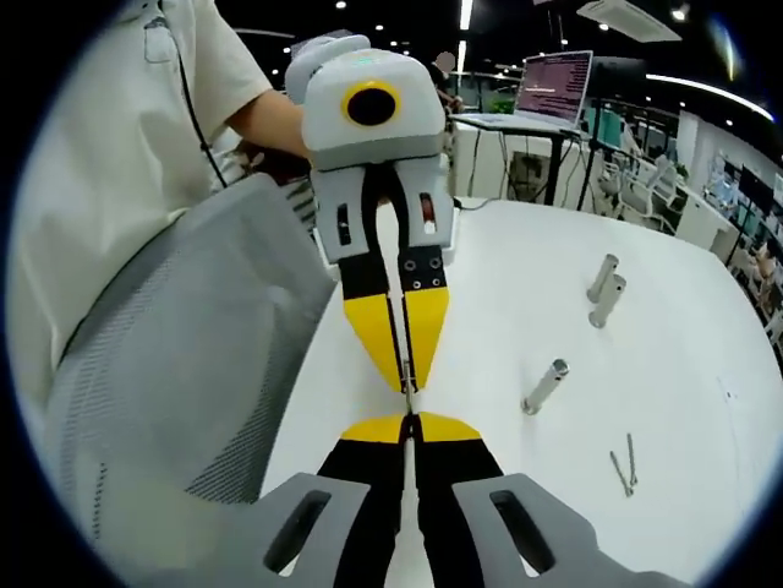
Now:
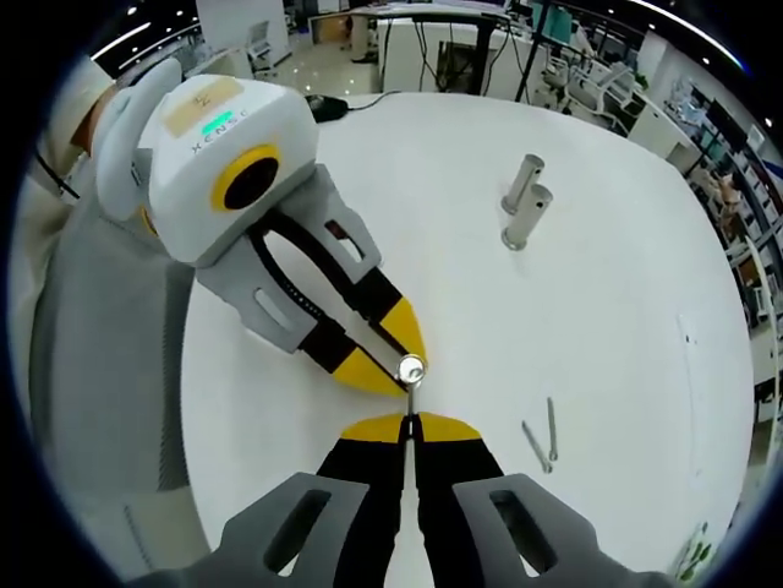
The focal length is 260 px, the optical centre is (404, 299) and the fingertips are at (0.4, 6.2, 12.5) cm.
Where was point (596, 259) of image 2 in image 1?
[655, 335]
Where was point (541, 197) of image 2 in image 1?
[619, 283]
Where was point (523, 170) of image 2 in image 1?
[603, 267]
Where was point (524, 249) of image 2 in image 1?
[605, 326]
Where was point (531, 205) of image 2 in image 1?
[612, 290]
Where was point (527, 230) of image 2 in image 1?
[608, 311]
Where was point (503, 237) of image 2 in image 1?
[589, 318]
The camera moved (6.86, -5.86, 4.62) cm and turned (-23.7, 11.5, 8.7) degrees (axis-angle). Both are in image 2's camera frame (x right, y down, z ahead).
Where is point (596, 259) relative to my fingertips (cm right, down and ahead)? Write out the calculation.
In image 1: (655, 335)
Lens distortion: too large to triangulate
Estimated depth ≈ 22.3 cm
Right of the camera ≈ 20.9 cm
Down from the camera ≈ -4.4 cm
Offset = (right, down, depth) − fingertips = (20.9, -4.4, 22.3) − (0.4, 6.2, 12.5) = (20.5, -10.6, 9.8) cm
Between the fingers? no
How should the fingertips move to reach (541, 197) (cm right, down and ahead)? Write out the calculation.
In image 1: (619, 283)
Lens distortion: large, but it has little effect on this depth
Corrected for the turn = (619, 283) rotated by (23.7, -11.5, -8.7) degrees = (552, 146)
Disparity in y = 146 − 197 = -51 px
Pixels from centre = 146 − 299 = -153 px
Depth = (focal length × move down − pixels from centre × move ahead) / disparity = (260 × (-5.86) − (-153) × 4.62) / (-51) = (-1523.6 − (-706.86)) / (-51) = -816.74 / (-51) = 16.0 cm
Right of the camera ≈ 10.1 cm
Down from the camera ≈ -7.4 cm
Offset = (right, down, depth) − fingertips = (10.1, -7.4, 16.0) − (0.4, 6.2, 12.5) = (9.7, -13.6, 3.5) cm
Between the fingers? no
